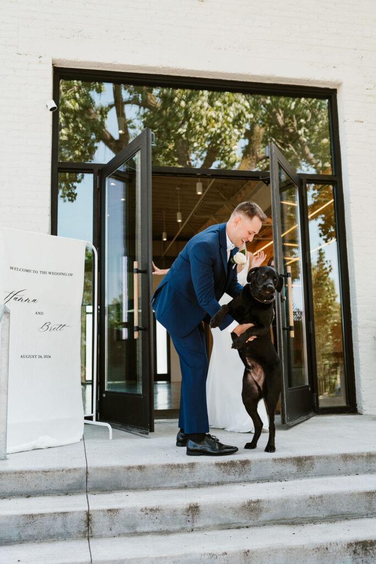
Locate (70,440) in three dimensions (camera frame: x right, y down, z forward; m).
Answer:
(-0.77, 1.04, 3.39)

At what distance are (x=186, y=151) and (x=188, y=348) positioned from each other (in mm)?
2478

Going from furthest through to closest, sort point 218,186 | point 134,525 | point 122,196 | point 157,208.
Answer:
point 157,208
point 218,186
point 122,196
point 134,525

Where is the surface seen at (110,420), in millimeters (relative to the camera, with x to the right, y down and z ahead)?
(-635, 1132, 4223)

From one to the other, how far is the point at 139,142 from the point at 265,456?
2.55m

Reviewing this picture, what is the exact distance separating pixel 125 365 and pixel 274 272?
1726mm

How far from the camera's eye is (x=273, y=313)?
3.09 m

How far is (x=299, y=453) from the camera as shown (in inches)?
116

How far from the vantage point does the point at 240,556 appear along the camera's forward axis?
214 cm

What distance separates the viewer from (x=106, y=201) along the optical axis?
4586 millimetres

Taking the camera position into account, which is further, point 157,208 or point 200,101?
point 157,208

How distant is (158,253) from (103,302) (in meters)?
8.55

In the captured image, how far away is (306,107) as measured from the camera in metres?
5.27

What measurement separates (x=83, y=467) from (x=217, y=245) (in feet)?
4.61

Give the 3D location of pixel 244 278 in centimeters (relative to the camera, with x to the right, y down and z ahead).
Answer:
(45, -2, 414)

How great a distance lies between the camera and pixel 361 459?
9.62ft

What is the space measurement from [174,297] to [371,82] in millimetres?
3496

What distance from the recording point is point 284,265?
15.1 feet

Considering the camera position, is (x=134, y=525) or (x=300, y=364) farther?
(x=300, y=364)

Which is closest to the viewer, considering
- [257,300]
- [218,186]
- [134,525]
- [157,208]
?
[134,525]

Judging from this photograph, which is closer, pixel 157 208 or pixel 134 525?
pixel 134 525

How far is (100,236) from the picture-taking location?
4.63m

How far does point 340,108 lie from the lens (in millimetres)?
5164
